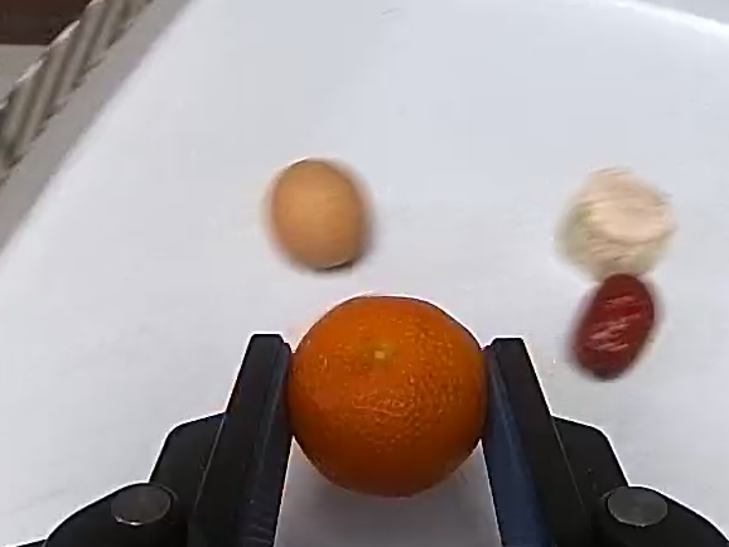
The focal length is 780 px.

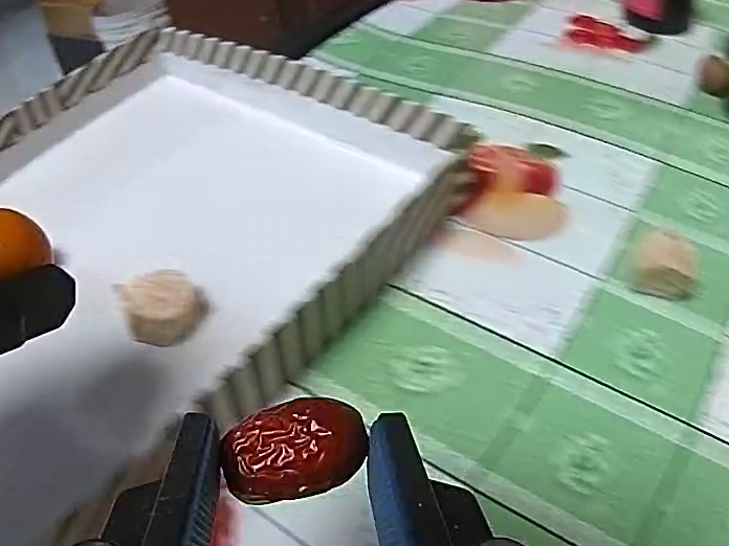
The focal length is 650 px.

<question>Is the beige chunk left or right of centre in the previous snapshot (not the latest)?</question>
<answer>Right</answer>
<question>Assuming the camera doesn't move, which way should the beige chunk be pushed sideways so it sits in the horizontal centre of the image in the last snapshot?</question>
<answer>Right</answer>
